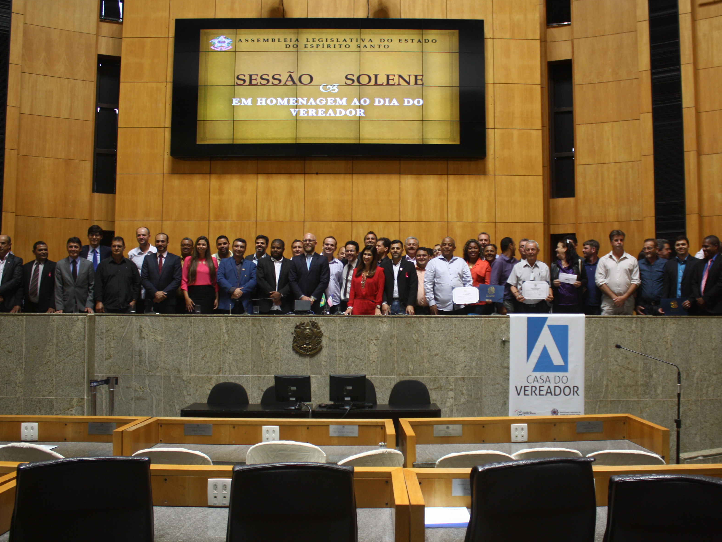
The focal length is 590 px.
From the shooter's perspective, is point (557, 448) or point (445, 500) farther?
point (557, 448)

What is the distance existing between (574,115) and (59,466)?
443 inches

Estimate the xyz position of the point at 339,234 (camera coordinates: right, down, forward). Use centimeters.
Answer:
(-38, -67, 1086)

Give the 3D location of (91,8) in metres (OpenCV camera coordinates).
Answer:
(-5.11, -4.99, 11.40)

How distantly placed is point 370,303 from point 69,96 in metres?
7.81

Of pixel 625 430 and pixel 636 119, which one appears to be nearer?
pixel 625 430

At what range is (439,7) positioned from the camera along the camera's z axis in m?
11.1

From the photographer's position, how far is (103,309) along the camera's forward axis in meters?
7.44

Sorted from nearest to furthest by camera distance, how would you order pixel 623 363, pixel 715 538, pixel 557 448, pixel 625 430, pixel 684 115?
pixel 715 538 → pixel 557 448 → pixel 625 430 → pixel 623 363 → pixel 684 115

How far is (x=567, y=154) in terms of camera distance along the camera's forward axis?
1165cm

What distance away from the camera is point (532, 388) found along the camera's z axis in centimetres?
624

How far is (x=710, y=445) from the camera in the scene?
259 inches

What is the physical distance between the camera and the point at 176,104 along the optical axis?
1074 cm

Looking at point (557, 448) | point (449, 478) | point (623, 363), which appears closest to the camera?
point (449, 478)

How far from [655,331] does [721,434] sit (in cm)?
136

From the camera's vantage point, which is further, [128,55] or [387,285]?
[128,55]

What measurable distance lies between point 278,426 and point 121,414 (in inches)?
137

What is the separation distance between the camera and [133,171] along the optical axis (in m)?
11.0

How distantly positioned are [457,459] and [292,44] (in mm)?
9112

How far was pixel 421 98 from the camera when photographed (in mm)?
10575

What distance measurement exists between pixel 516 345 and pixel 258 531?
4.63m

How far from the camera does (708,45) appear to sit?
1038 cm

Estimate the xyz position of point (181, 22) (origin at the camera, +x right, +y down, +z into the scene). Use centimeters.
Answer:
(-326, -451, 1085)
